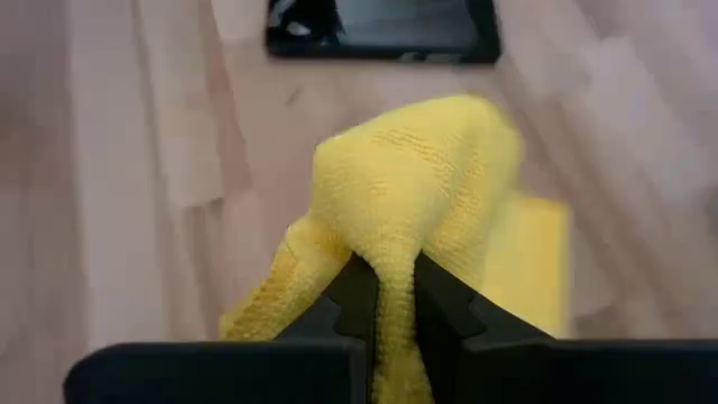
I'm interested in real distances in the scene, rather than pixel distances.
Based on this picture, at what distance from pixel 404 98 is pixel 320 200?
0.495ft

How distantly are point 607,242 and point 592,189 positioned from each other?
0.032 metres

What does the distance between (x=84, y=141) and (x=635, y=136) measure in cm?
32.6

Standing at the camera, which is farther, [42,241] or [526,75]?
[526,75]

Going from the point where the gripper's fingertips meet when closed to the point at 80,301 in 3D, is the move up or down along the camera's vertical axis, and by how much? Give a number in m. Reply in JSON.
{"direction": "down", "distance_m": 0.028}

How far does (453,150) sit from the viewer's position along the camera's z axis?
100 millimetres

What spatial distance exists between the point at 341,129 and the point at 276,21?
3.37 inches

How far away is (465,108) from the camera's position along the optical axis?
0.108 m

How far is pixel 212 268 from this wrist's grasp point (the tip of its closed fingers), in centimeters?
11.0

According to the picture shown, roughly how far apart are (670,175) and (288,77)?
0.236 meters

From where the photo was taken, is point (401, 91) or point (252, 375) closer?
point (252, 375)

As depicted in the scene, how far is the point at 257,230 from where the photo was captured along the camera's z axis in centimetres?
18.9

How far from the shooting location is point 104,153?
201 mm

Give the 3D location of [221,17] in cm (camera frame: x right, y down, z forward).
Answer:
(-8.9, -12.2, 23.9)

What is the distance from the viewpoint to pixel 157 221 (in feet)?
0.618

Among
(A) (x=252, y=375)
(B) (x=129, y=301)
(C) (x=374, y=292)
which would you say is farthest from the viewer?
(B) (x=129, y=301)

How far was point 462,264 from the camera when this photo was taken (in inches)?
3.95

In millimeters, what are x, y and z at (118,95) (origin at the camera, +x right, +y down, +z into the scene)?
(-142, -64, 214)

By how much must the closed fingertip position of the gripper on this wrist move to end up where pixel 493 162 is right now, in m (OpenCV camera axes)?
(0.032, -0.031, 0.004)

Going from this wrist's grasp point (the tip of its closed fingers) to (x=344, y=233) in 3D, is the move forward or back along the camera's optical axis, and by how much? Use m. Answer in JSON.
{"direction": "back", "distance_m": 0.023}

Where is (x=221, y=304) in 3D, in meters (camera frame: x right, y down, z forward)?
(-0.065, 0.049, 0.175)

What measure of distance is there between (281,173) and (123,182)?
0.084 m

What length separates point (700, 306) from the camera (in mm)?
185

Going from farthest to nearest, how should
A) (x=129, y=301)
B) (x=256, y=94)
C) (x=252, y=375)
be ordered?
(x=256, y=94) → (x=129, y=301) → (x=252, y=375)

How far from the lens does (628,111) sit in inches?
8.99

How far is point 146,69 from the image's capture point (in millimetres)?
222

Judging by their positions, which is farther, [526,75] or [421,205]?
[526,75]
